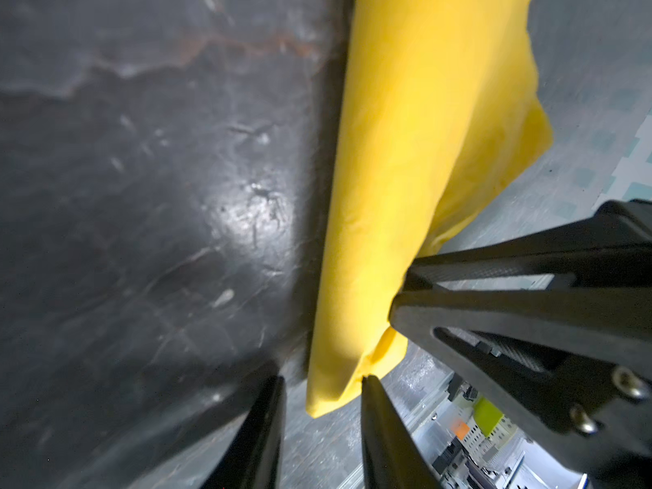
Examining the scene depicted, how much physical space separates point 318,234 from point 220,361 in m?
0.042

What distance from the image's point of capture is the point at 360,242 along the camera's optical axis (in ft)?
0.234

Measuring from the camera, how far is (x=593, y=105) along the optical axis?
191 mm

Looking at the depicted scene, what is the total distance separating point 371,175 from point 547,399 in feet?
0.328

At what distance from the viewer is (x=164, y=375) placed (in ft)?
0.215

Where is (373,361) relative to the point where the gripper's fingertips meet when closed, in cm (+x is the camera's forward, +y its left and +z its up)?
(1.9, -2.2, 0.3)

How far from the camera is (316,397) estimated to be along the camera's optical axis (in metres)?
0.100

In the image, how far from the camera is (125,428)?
6.6 cm

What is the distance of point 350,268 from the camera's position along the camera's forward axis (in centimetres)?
7.5

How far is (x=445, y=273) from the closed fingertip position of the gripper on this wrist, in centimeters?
6.3

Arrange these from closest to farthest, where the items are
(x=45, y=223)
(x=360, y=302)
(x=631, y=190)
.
(x=45, y=223) < (x=360, y=302) < (x=631, y=190)

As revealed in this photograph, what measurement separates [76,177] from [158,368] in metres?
0.044

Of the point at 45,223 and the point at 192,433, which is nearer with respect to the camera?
the point at 45,223

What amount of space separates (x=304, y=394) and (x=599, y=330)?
0.319 ft

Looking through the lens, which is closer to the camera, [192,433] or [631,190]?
[192,433]

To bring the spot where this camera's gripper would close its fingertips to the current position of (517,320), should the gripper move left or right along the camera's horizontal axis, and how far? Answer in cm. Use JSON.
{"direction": "right", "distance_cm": 5.8}

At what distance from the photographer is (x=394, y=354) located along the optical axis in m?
0.123

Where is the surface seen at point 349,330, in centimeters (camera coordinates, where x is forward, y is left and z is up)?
(8.7, -0.7, -2.5)

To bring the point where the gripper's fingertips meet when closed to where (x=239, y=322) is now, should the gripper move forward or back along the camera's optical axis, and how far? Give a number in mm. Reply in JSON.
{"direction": "back", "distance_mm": 22}

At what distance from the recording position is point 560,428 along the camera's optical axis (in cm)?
9.2

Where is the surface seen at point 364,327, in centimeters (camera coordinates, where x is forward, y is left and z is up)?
(9.0, -1.2, -2.5)

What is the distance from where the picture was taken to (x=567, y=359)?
95 mm

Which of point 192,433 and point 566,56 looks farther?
point 566,56

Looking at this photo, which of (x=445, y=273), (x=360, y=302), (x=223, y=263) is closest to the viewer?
(x=223, y=263)

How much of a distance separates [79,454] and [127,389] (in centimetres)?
1.7

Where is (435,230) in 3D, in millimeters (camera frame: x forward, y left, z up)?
(112, -44, 5)
